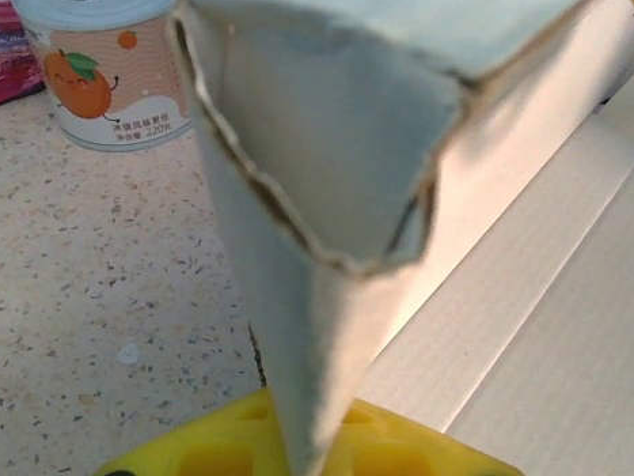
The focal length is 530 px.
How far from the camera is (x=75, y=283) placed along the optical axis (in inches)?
7.54

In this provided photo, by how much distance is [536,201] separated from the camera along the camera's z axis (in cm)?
20.7

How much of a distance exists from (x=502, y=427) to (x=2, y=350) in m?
0.161

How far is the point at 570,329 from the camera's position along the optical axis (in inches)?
6.99

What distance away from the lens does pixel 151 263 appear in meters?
0.199

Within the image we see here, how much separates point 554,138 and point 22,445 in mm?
213

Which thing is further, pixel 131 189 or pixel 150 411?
pixel 131 189

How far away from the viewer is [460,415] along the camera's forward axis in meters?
0.158

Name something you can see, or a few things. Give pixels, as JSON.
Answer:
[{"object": "paper box", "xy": [409, 63]}]

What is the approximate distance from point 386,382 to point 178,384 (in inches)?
2.55

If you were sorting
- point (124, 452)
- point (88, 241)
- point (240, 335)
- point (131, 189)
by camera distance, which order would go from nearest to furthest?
point (124, 452) < point (240, 335) < point (88, 241) < point (131, 189)

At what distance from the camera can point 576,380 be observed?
0.548 feet

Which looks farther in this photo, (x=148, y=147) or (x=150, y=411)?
(x=148, y=147)

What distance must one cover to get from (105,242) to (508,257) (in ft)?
0.503

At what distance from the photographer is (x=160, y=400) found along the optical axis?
16.2 cm

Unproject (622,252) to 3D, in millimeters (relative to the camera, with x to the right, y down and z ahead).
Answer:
(112, 5, 196)

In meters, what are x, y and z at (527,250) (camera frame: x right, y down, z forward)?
(0.077, 0.005, 0.195)

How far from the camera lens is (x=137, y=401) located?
0.161m
